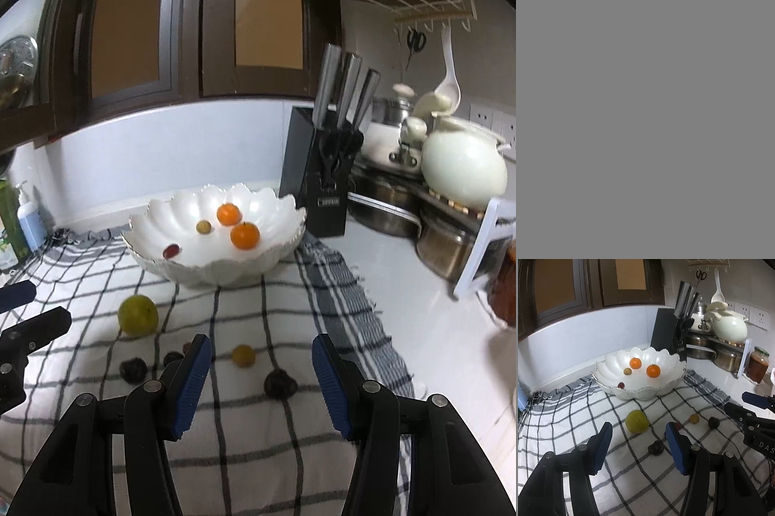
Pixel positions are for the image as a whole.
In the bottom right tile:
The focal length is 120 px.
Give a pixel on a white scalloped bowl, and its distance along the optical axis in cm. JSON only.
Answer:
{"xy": [672, 385], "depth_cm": 28.7}

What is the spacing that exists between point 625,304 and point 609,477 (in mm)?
630

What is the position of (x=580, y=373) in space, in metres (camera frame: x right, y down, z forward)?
(-0.260, -0.059, 0.427)

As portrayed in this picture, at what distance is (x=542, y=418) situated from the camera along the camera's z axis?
27.0 cm

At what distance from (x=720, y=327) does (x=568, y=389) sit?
61.8 centimetres

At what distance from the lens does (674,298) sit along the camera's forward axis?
0.522m

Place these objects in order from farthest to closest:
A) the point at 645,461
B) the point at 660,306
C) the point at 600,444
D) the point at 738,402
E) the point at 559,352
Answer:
the point at 660,306 > the point at 559,352 > the point at 738,402 > the point at 645,461 > the point at 600,444

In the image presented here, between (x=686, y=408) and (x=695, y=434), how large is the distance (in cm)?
8.0

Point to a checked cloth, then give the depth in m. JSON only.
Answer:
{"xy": [561, 421], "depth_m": 0.266}

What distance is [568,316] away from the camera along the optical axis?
0.370 metres

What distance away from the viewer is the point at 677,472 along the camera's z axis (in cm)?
16.9

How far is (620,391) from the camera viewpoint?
261 millimetres

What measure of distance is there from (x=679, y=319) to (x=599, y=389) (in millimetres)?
357

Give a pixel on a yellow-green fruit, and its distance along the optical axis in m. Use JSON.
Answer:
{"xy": [637, 424], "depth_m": 0.221}

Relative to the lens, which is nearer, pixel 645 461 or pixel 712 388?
pixel 645 461

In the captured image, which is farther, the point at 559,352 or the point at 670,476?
the point at 559,352

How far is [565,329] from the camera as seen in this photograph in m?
0.328

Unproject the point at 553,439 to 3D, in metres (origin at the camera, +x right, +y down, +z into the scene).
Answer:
(-0.232, 0.128, 0.216)

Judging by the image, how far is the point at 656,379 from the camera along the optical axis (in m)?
0.394

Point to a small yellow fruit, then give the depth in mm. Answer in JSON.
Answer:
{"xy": [694, 418], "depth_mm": 249}

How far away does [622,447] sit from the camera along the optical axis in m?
0.214
